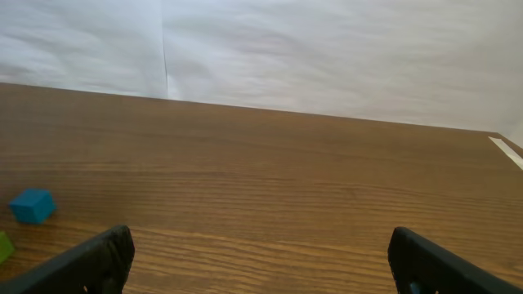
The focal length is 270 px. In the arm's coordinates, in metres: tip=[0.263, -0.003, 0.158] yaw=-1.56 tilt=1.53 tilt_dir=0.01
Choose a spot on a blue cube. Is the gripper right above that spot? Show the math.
Blue cube: pixel (33, 205)
Where the gripper would land: below the image
Error right in the image ≈ -0.242 m
Error up in the image ≈ 0.143 m
Image right, in the arm's axes = (cos(yaw), sin(yaw)) = (cos(-1.56), sin(-1.56)) = (0.011, -1.000)
Image up, in the arm's axes = (-sin(yaw), cos(yaw)) = (1.000, 0.011)
Move = error right * image right + error up * image up = -0.242 * (0.011, -1.000) + 0.143 * (1.000, 0.011) = (0.140, 0.244) m
Target = tip + move = (0.263, -0.003) + (0.140, 0.244) = (0.403, 0.241) m
Distance to move = sqrt(0.140^2 + 0.244^2) = 0.281 m
Lined up (within 0.02 m)? 0.281 >= 0.02, so no
